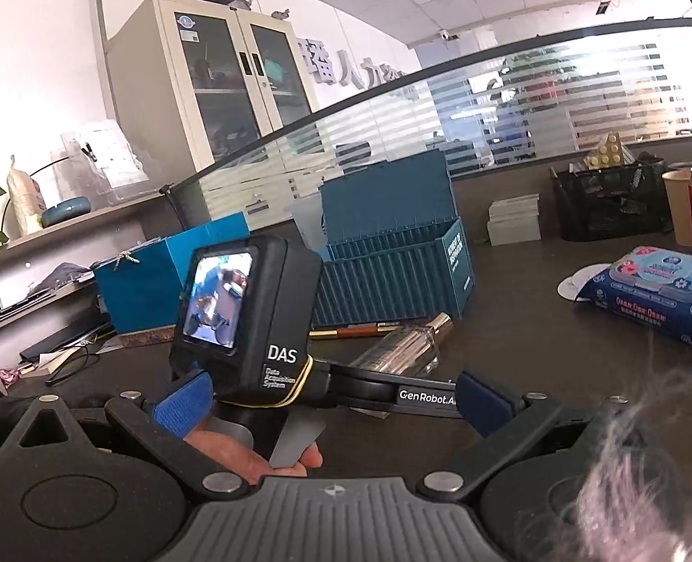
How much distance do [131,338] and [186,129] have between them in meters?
0.699

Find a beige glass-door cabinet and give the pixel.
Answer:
(209, 83)

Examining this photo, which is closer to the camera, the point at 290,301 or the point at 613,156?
the point at 290,301

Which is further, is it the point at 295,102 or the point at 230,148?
the point at 295,102

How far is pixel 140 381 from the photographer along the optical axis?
514 mm

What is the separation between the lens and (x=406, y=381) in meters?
0.194

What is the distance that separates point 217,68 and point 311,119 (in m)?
0.711

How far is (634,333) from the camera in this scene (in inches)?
10.27

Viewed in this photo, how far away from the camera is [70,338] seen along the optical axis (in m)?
0.857

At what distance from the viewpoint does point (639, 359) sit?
228 millimetres

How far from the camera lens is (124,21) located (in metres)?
1.210

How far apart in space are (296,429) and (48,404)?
5.96 inches

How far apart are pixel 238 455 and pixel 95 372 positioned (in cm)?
65.7

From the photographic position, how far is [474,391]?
0.365 feet

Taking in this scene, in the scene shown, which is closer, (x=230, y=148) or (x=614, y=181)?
(x=614, y=181)

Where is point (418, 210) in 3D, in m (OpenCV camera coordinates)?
(0.101, -0.097, 0.510)

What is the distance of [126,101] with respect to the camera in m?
1.160

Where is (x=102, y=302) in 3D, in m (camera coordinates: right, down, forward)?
(-0.742, 0.067, 0.981)
